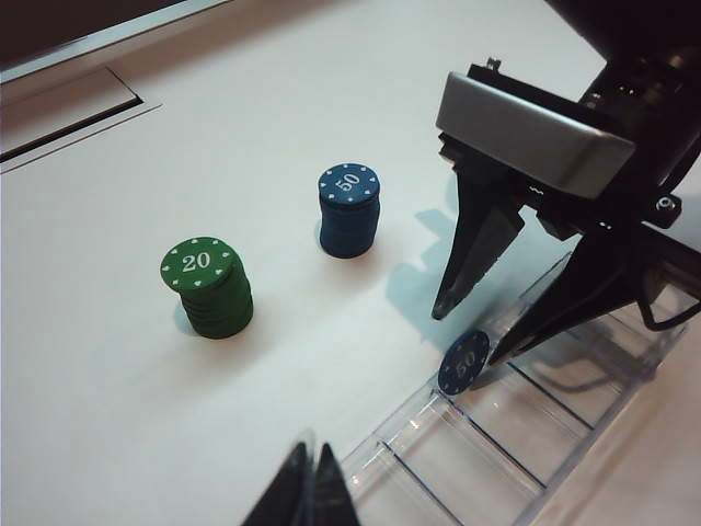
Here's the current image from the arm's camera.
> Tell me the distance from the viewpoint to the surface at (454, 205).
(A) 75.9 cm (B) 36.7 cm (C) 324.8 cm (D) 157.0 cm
(B)
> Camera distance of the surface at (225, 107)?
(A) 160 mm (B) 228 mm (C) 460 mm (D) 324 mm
(C)
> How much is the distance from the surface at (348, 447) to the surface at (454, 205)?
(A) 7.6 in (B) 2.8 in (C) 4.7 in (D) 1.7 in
(A)
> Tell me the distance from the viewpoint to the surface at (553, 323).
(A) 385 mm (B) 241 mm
(B)
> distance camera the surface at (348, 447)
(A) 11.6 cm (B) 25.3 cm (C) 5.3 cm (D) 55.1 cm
(B)
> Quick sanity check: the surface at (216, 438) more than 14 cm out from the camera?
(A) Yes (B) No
(A)
